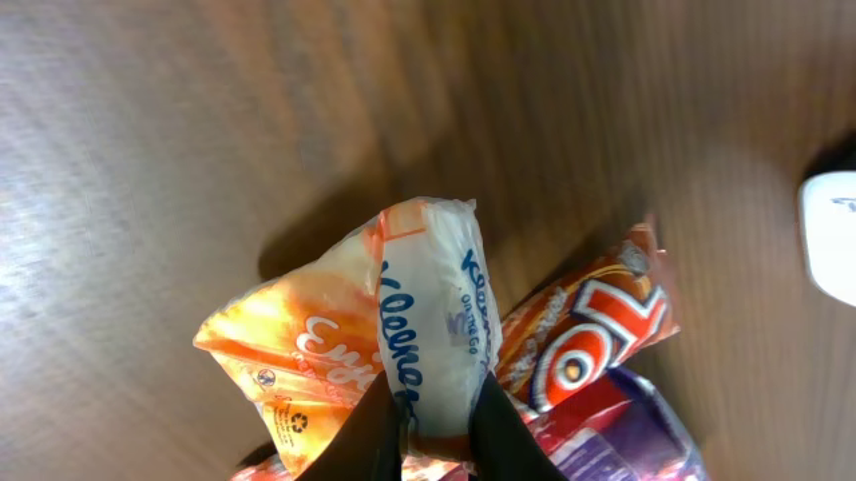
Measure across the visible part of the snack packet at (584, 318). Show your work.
Physical span ≈ 3.3 cm
Opposite edges: (560, 279), (613, 366)
Span in the image = √((613 - 560)² + (366 - 279)²) = 102 px
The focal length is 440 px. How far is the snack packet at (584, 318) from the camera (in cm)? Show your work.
Distance = focal length · physical span / span in the image = 440 · 3.3 / 102 = 14.2 cm
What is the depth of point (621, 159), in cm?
15.8
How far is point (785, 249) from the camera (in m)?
0.211
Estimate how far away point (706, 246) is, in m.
0.191
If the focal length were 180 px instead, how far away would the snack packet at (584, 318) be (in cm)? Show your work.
Distance = focal length · physical span / span in the image = 180 · 3.3 / 102 = 5.8 cm
